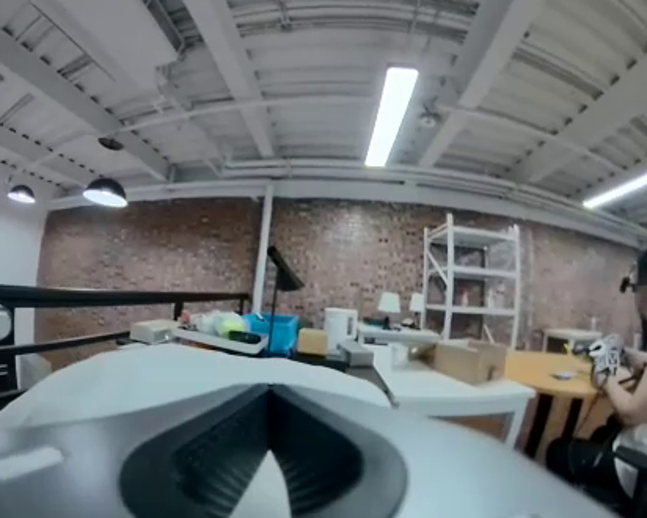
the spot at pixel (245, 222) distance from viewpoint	10.6 ft
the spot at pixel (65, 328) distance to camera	9.8 ft
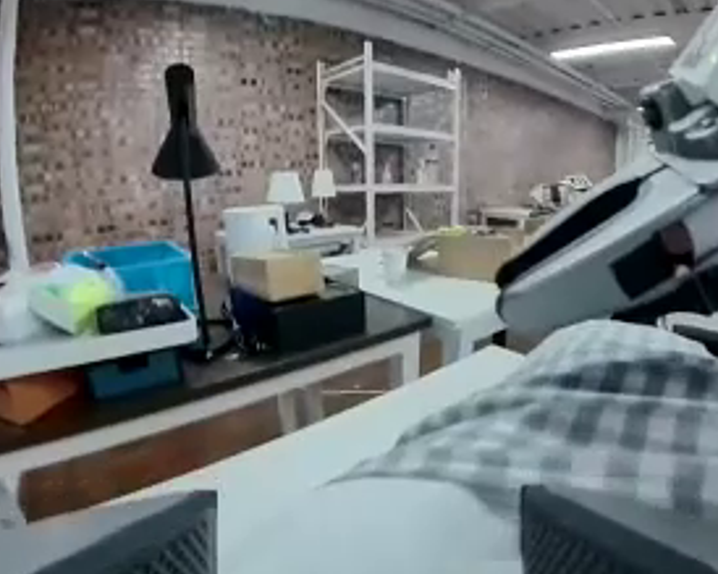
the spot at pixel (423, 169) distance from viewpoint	9.9 ft
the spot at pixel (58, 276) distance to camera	1.8 ft
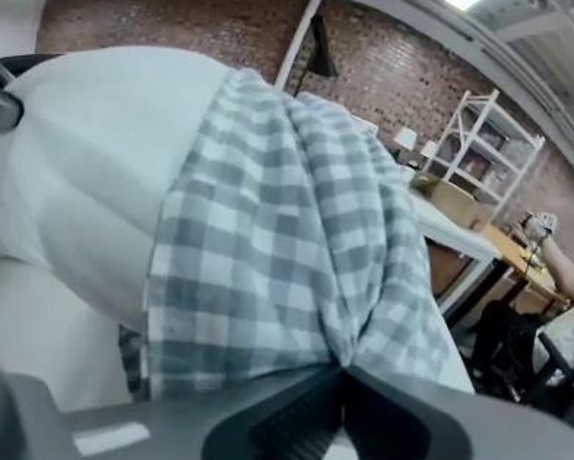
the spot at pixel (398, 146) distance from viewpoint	8.5 ft
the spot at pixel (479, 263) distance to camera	2.4 ft
